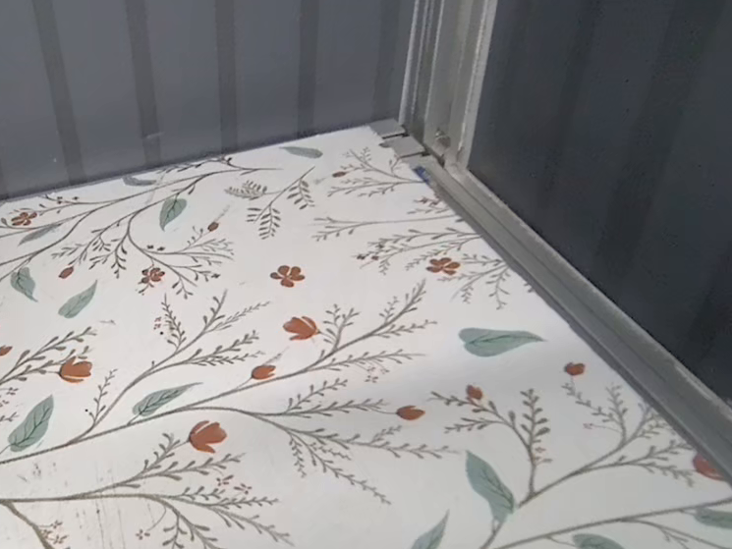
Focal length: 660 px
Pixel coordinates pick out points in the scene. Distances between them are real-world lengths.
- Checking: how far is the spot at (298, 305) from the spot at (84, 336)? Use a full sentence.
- distance from the spot at (298, 305) to the spot at (84, 336) is roughly 10.4cm
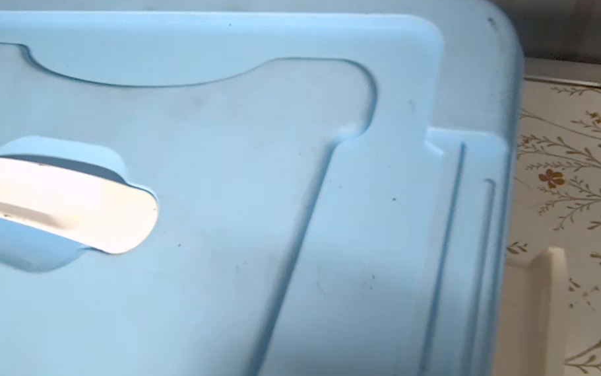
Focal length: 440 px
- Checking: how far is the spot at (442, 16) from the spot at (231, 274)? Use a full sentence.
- distance from the spot at (442, 16) to the spot at (231, 274) is roughly 12.0cm
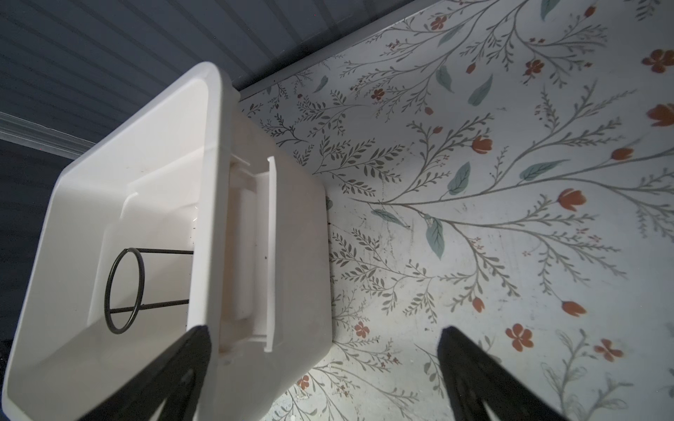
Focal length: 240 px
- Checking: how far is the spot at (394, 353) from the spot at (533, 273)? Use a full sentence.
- distance from the spot at (394, 353) to the spot at (533, 273) is roughly 13.1cm
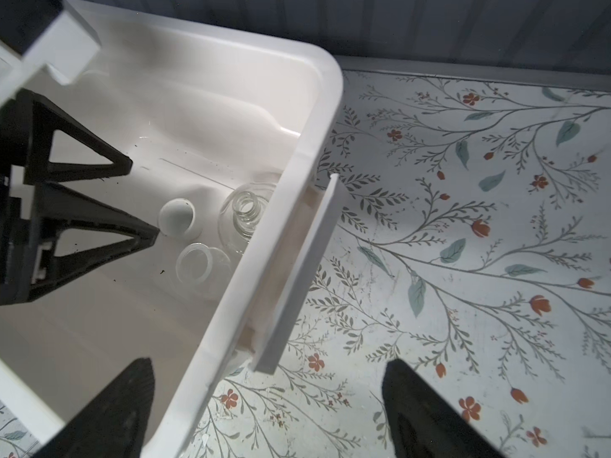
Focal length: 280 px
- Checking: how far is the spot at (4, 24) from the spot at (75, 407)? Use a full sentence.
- distance from the spot at (4, 24) to the spot at (75, 407) is roughly 17.0cm
